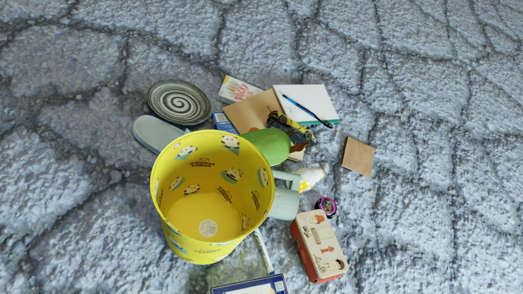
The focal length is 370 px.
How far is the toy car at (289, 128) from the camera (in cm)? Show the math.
Endpoints: (268, 114), (314, 144)
Actual span ~ 15.4 cm
Span in the image = sqrt((314 - 268)**2 + (144 - 114)**2) = 55 px
Depth = focal length * actual span / span in the image = 370 * 15.4 / 55 = 103.6 cm
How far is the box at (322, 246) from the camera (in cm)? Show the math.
Endpoints: (305, 211), (332, 280)
Actual span ~ 18.4 cm
Span in the image = sqrt((332 - 305)**2 + (280 - 211)**2) = 74 px
Depth = focal length * actual span / span in the image = 370 * 18.4 / 74 = 92.0 cm
